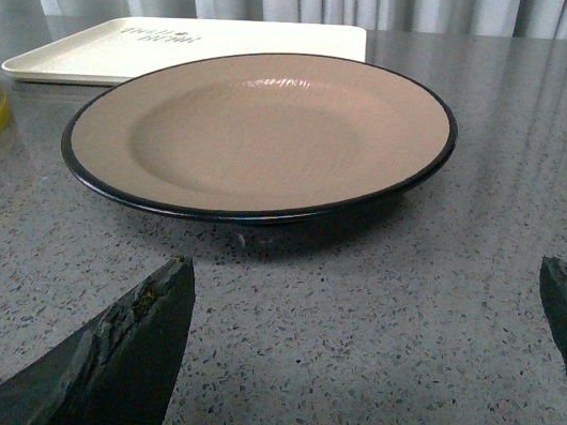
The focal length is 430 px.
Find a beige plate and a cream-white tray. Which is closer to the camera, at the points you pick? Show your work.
Beige plate: at (257, 138), depth ≈ 29.4 cm
Cream-white tray: at (122, 49), depth ≈ 55.5 cm
Compare the depths: 29.4 < 55.5
Closer to the camera: beige plate
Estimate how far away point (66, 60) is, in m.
0.506
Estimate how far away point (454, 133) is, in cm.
23.3
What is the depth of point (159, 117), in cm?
28.1
